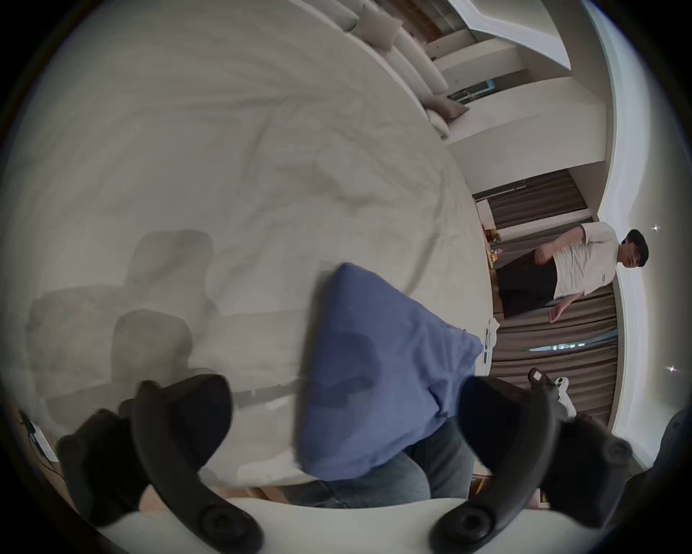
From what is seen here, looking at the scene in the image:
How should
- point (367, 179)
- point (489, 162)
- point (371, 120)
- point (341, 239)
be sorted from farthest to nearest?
point (489, 162), point (371, 120), point (367, 179), point (341, 239)

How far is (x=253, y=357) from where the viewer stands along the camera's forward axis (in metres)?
0.109

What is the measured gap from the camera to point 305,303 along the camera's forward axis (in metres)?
0.142

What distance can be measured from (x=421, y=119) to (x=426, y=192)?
1.693ft

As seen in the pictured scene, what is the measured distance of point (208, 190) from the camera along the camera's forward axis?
10.1cm

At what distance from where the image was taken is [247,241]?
0.117 metres

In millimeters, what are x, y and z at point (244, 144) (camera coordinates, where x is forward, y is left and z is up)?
(120, 75, 99)

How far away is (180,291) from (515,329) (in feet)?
11.474

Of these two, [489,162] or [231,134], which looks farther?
[489,162]

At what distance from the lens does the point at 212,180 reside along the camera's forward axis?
0.103 meters

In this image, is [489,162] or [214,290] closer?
[214,290]

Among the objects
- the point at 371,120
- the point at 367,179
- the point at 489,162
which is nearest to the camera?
the point at 367,179

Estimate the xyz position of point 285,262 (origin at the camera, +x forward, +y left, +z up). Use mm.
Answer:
(136, 41, 11)

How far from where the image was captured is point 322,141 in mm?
179

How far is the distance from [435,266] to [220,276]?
0.321 metres

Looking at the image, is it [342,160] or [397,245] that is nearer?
[342,160]

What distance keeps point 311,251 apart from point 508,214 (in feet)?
13.039

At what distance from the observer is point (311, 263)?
0.150 metres

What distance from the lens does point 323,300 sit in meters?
0.153

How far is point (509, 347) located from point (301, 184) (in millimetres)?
3435

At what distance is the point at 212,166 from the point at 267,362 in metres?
0.132

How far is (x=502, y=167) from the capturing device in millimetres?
1531

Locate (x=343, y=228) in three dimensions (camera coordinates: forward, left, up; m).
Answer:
(0.180, 0.003, 0.044)
